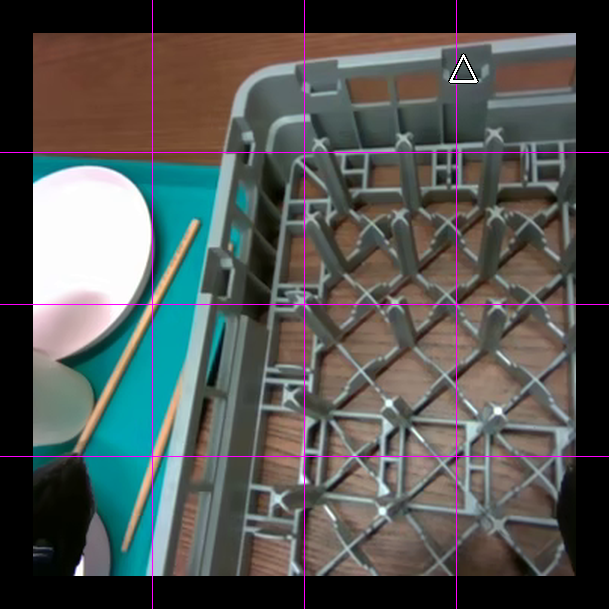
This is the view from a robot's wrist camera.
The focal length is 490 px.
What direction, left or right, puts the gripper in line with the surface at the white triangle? right
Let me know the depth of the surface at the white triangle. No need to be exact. 12 inches
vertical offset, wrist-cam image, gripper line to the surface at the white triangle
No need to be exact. up by 3 inches
